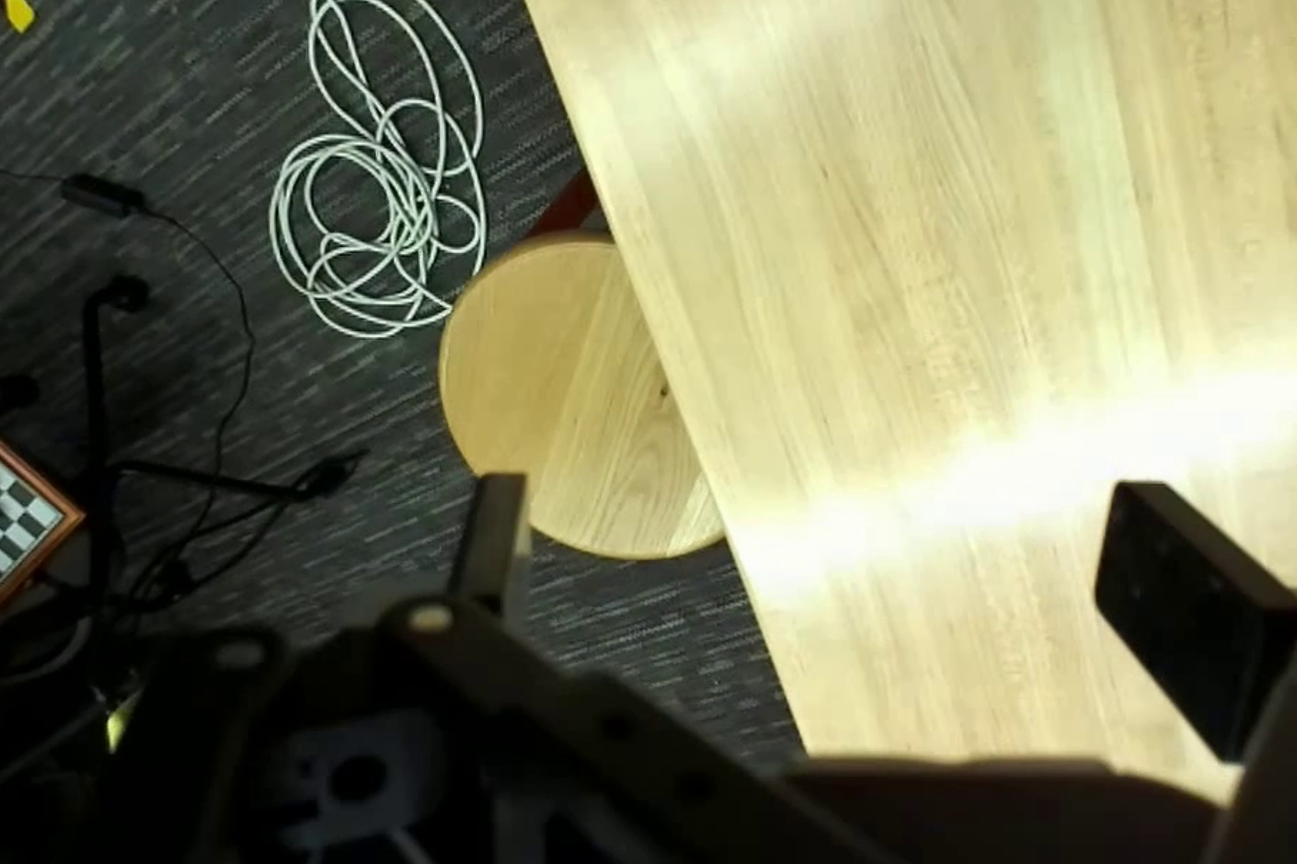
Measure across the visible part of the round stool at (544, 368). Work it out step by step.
Physical size ~ 31.5 cm
Opposite edges: (502, 258), (616, 557)
Apparent size = sqrt((616 - 502)**2 + (557 - 258)**2) = 320 px
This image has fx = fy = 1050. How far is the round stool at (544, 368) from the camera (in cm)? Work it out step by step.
Depth = focal length * physical size / apparent size = 1050 * 31.5 / 320 = 103.4 cm
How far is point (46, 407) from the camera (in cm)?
218.6
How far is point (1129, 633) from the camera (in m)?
0.153
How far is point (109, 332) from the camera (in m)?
2.033
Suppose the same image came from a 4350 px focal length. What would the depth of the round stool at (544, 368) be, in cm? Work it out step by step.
Depth = focal length * physical size / apparent size = 4350 * 31.5 / 320 = 428.2 cm
